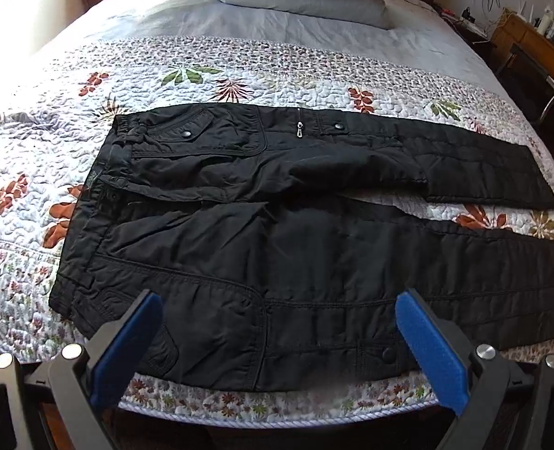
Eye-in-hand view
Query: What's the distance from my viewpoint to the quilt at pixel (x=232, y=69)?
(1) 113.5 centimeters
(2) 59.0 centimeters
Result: 2
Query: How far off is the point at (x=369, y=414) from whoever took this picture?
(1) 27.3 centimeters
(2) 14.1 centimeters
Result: 1
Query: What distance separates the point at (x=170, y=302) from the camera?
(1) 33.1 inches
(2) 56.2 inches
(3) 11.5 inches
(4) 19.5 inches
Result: 3
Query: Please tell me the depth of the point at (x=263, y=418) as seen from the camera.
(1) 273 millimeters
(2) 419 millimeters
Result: 1
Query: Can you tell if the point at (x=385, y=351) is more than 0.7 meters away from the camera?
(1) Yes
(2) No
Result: 2
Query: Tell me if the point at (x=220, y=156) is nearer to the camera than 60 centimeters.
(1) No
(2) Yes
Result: 2
